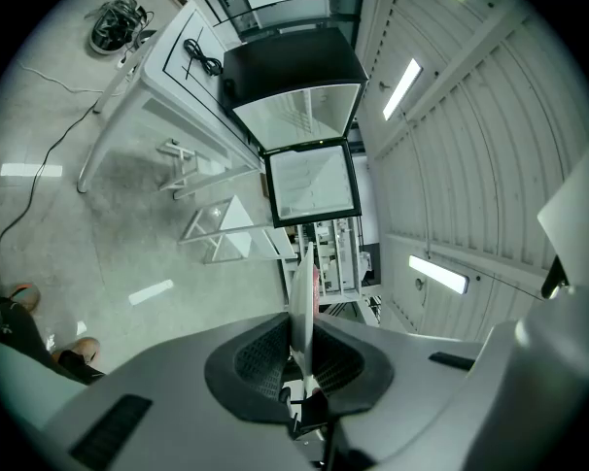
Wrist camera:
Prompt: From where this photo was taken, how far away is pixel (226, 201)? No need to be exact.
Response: Estimated at 45 in.

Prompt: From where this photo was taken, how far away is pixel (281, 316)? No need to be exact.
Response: Estimated at 4 in.

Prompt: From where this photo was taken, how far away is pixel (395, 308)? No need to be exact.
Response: Estimated at 122 in.

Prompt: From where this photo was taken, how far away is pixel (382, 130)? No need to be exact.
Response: Estimated at 103 in.

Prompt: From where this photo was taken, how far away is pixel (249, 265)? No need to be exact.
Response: Estimated at 82 in.

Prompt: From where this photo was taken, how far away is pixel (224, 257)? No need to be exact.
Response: Estimated at 59 in.

